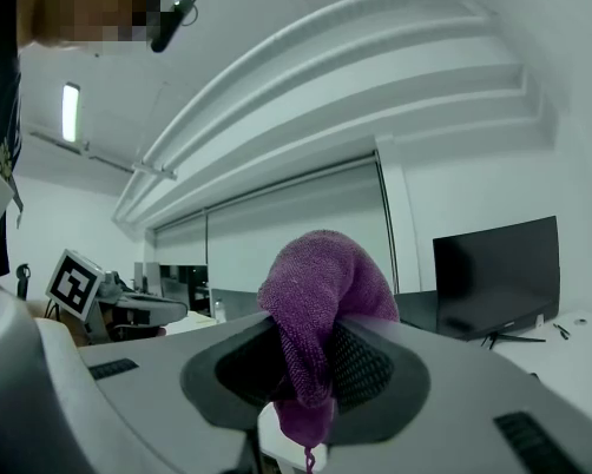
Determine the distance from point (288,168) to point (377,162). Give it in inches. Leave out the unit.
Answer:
23.1
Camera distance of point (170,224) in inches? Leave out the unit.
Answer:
93.0
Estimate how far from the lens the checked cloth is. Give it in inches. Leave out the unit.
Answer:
Not in frame.
